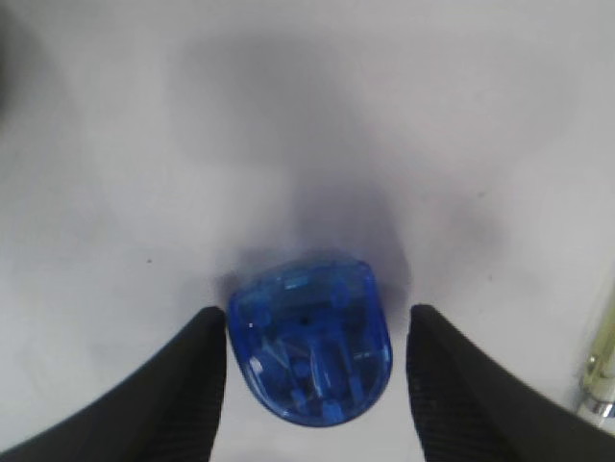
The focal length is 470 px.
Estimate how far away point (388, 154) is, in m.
0.109
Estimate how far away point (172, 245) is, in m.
0.116
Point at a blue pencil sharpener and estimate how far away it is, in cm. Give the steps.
Location: (308, 332)
Opposite edges: (292, 267), (331, 424)
Size in pixels = sqrt((331 - 292)**2 + (424 - 267)**2) = 162 px
Physical size ~ 4.0 cm
Depth = focal length * physical size / size in pixels = 470 * 4.0 / 162 = 11.6 cm
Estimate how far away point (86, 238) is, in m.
0.114
